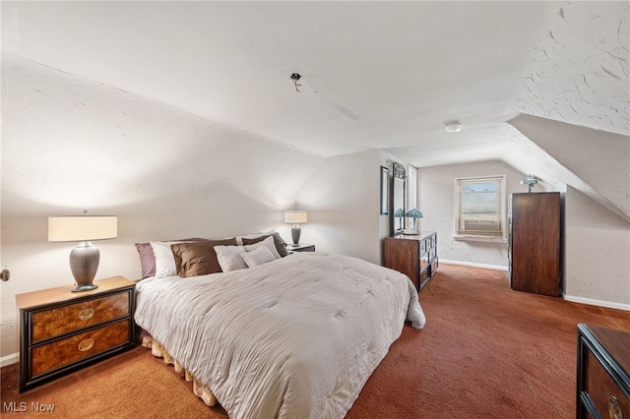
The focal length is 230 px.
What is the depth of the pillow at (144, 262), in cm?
251.5
